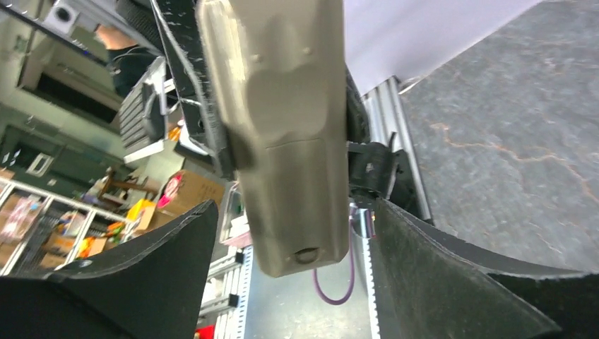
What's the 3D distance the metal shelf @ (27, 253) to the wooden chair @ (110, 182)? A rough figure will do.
About 196 cm
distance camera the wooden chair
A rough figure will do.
About 452 cm
